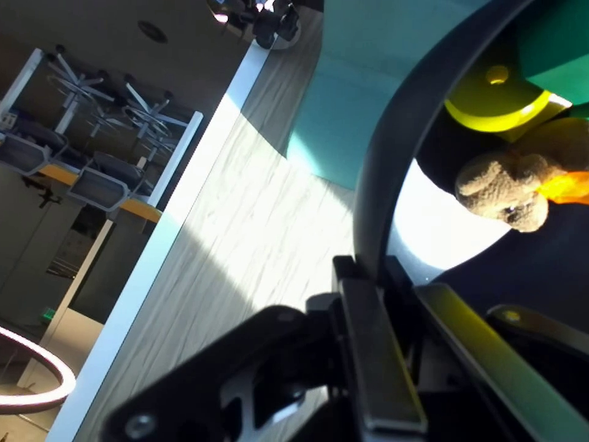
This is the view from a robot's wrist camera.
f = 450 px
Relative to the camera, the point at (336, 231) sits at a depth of 192.2 centimetres.
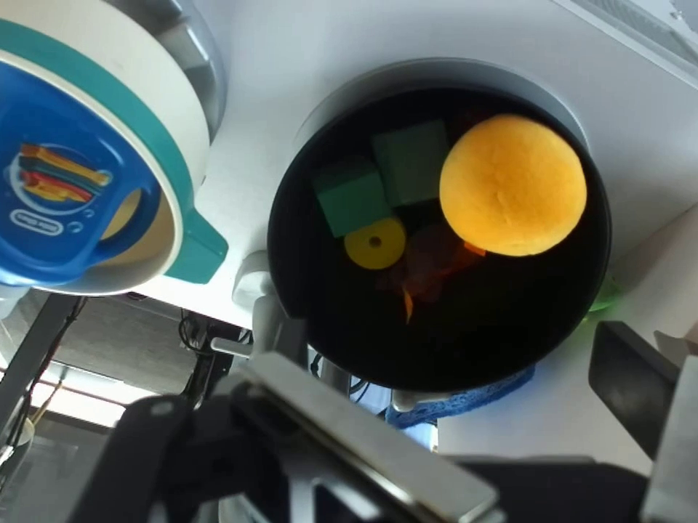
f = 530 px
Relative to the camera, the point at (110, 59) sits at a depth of 18.4 centimetres.
